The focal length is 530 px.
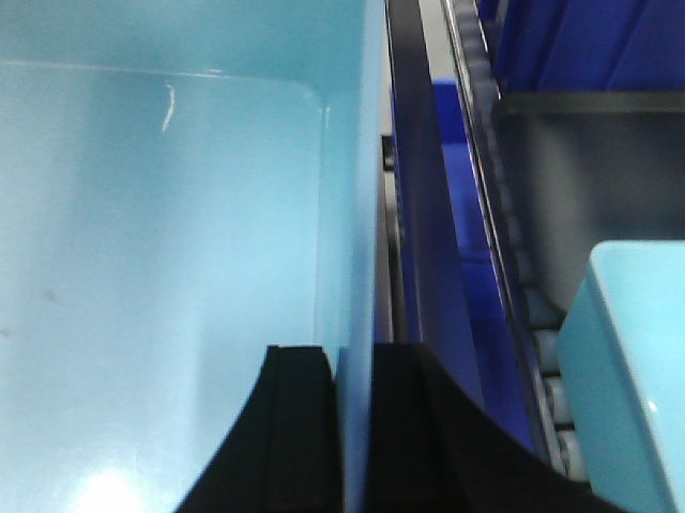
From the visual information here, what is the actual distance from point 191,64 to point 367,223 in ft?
0.51

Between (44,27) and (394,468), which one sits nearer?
(394,468)

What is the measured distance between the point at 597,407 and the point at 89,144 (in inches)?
11.11

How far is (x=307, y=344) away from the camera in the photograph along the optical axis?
8.92 inches

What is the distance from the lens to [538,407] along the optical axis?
1.139ft

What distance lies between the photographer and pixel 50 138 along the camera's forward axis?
225 mm

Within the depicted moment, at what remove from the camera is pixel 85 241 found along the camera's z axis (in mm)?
212

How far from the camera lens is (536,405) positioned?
34.8 cm

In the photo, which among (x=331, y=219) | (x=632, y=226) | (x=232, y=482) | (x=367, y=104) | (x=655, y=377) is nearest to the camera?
(x=232, y=482)

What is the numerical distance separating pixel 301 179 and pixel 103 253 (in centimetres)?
8.5

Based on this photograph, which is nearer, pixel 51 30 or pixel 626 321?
pixel 51 30

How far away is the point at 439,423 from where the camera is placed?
86 mm

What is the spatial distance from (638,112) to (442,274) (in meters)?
0.28

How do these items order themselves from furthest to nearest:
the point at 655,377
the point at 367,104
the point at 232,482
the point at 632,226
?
the point at 632,226 > the point at 655,377 > the point at 367,104 > the point at 232,482

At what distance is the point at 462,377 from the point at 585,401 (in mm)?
68

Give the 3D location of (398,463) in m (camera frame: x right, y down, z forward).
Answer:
(0.008, 0.032, 0.076)

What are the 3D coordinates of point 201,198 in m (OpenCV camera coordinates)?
(-0.057, -0.016, 0.217)

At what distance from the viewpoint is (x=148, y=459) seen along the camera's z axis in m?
0.18

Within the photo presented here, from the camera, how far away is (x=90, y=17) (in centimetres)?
23.1

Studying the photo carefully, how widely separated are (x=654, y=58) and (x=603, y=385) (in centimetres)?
32.9

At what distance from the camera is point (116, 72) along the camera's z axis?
9.01 inches

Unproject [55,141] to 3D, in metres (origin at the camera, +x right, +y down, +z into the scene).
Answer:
(-0.121, -0.041, 0.225)

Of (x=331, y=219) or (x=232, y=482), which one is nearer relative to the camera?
(x=232, y=482)
